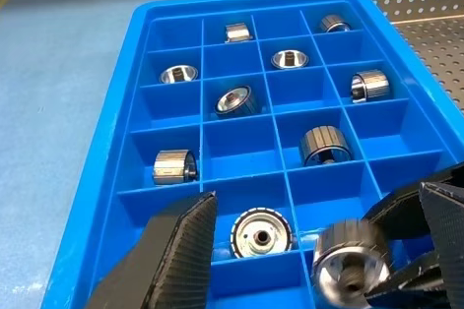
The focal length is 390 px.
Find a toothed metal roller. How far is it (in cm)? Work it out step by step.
Location: (370, 85)
Opposite edges: (350, 90), (388, 80)
Span in the image = √((388 − 350)² + (90 − 80)²) = 39 px
True span ≈ 3.0 cm
Distance from the camera = focal length × true span / span in the image = 390 × 3.0 / 39 = 30.0 cm
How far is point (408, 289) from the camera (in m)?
0.142
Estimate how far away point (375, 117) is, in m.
0.290
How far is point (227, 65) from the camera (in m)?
0.348
